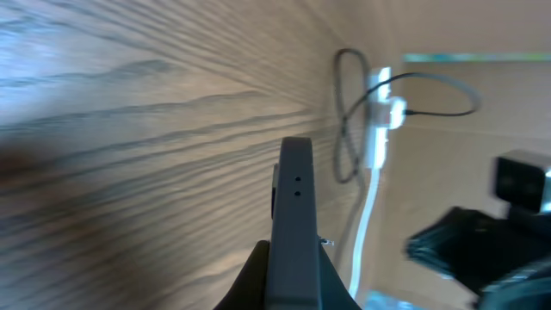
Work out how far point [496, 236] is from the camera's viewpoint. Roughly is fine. 24 cm.
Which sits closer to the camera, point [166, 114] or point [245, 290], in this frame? Point [245, 290].
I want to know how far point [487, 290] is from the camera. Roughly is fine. 18 cm.
